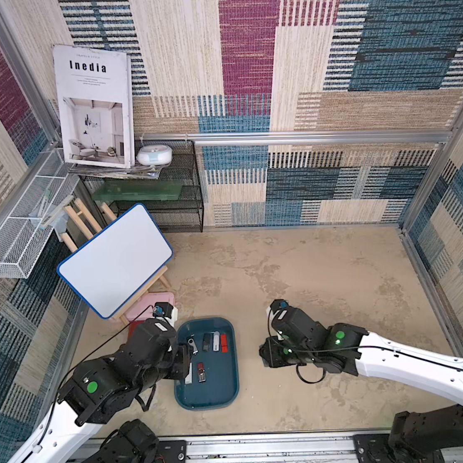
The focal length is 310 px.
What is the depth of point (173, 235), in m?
1.214
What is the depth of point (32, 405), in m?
0.842
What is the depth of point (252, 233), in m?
1.222
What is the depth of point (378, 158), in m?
1.052
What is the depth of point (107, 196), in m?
0.933
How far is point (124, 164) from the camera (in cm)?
84.4
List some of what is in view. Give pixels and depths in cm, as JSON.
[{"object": "white lavender usb drive", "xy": [216, 337], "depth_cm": 93.9}, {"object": "red usb flash drive", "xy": [225, 348], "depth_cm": 91.1}, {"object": "teal plastic storage tray", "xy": [220, 390], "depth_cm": 83.7}, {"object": "wooden easel stand", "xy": [91, 224], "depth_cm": 83.8}, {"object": "white wire basket", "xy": [10, 254], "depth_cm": 70.9}, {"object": "black wire mesh shelf", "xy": [174, 202], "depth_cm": 117.1}]
